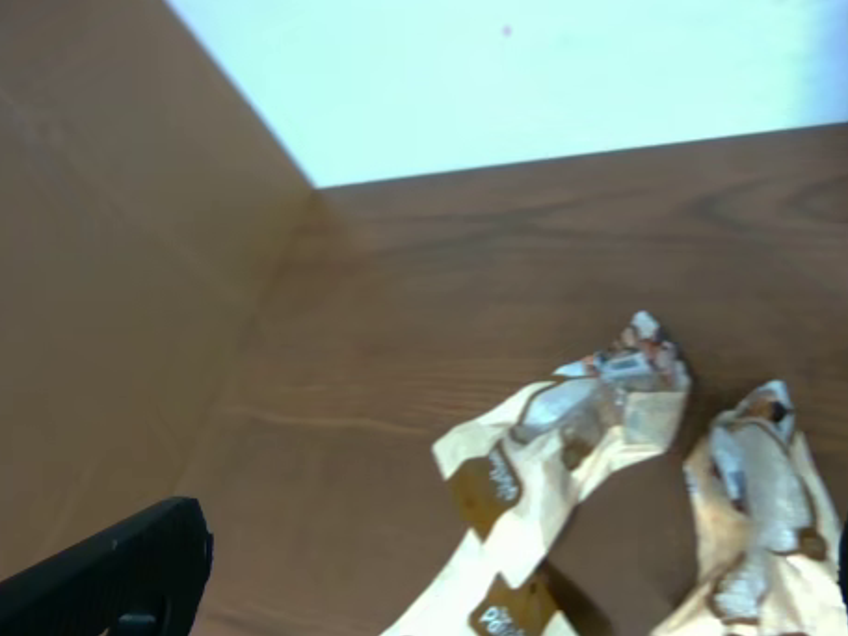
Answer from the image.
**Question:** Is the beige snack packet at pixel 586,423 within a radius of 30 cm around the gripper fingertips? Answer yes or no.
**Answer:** No

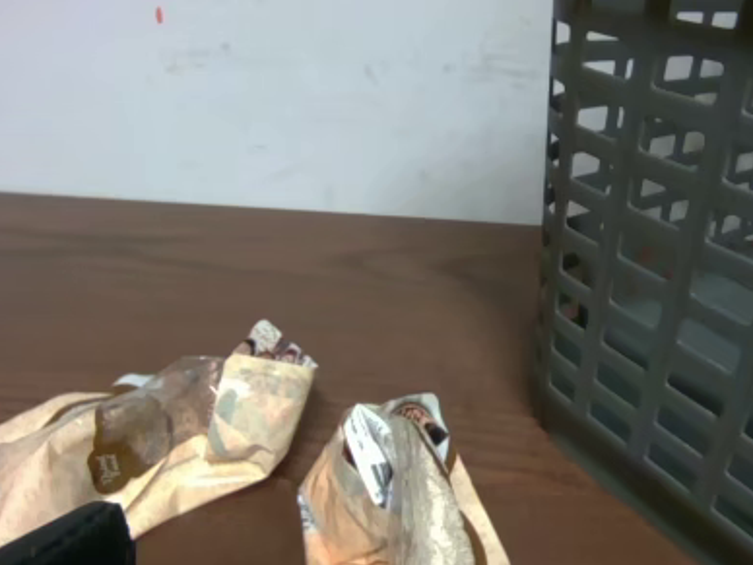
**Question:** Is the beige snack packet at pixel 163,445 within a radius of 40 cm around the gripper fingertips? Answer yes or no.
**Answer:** Yes

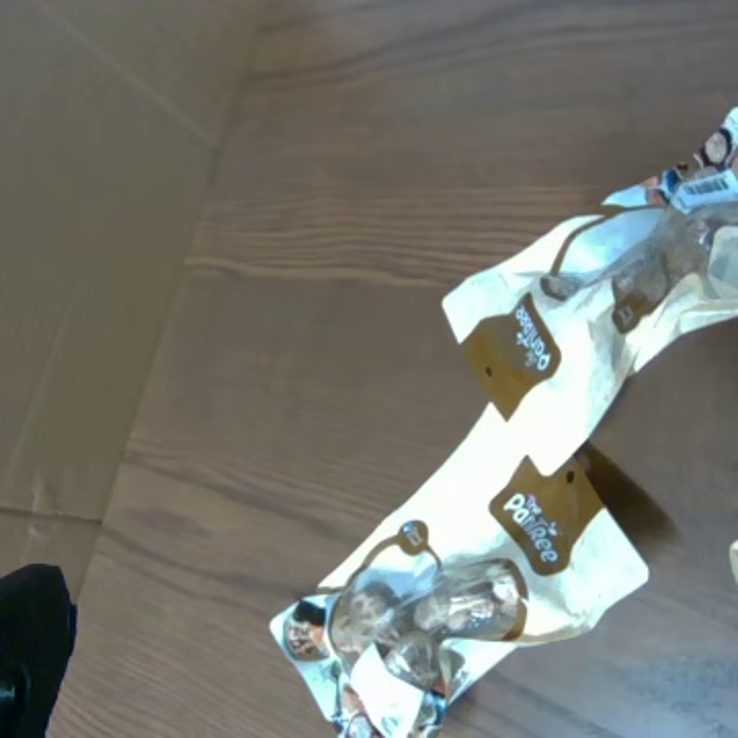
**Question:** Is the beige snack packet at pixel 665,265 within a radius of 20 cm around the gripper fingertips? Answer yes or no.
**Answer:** No

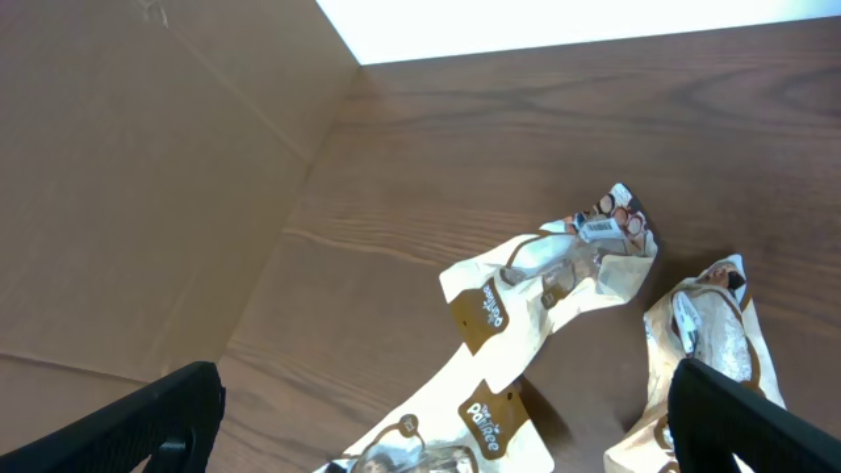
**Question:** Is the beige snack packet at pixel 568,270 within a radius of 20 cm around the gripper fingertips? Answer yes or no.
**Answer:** No

